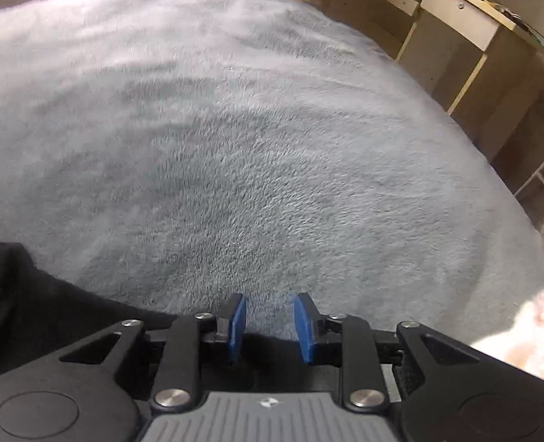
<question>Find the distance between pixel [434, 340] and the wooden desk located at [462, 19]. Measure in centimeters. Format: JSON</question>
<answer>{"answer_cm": 107.8}</answer>
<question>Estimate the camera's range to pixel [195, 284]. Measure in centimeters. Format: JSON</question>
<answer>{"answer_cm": 16.9}</answer>
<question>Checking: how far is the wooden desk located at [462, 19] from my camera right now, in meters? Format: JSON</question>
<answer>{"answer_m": 0.751}</answer>
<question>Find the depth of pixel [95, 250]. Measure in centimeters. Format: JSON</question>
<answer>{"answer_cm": 16.5}</answer>
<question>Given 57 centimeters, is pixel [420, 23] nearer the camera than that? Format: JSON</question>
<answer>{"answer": false}</answer>
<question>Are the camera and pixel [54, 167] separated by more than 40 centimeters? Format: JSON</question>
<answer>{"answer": false}</answer>
